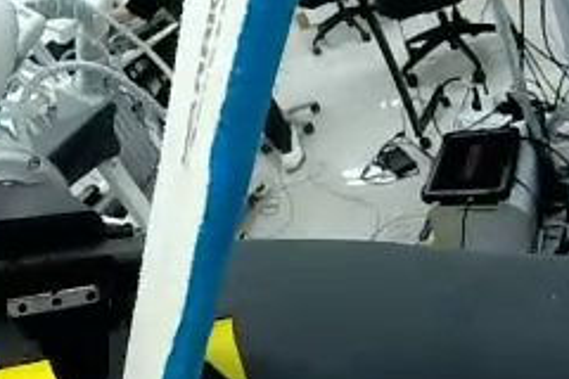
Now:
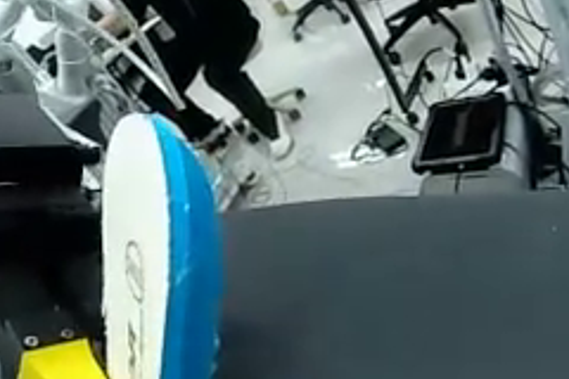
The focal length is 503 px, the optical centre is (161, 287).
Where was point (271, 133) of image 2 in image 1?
[284, 147]
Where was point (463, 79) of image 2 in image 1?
[479, 110]
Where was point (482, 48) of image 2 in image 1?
[500, 79]
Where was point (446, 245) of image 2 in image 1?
[448, 301]
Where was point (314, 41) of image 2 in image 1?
[332, 56]
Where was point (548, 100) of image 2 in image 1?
[562, 138]
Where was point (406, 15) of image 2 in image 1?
[427, 38]
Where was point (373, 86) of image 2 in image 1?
[388, 106]
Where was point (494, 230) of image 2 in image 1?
[496, 292]
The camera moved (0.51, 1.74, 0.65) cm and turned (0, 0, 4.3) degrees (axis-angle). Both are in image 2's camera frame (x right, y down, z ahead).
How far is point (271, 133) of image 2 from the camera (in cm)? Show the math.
Match in image 1: (284, 147)
Lens distortion: too large to triangulate
Estimated depth: about 207.6 cm
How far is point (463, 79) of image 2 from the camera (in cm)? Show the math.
Match in image 1: (479, 110)
Lens distortion: too large to triangulate
Estimated depth: about 97.8 cm
